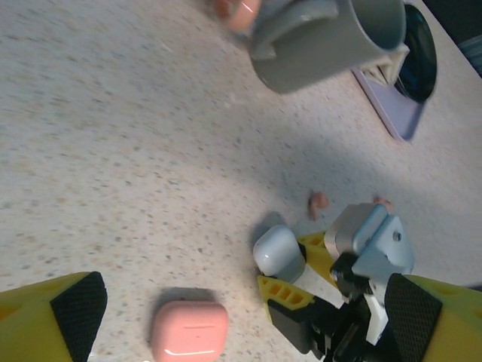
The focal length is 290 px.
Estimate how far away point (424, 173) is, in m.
0.483
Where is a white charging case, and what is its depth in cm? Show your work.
Position in the image: (279, 253)
Edge pixels: (257, 267), (300, 245)
Span in pixels = sqrt((300 - 257)**2 + (267 - 245)**2) = 48 px
Physical span ~ 4.6 cm
Distance from the camera = focal length * physical span / span in pixels = 290 * 4.6 / 48 = 27.8 cm
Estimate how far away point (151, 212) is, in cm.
22.4
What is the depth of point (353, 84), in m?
0.387
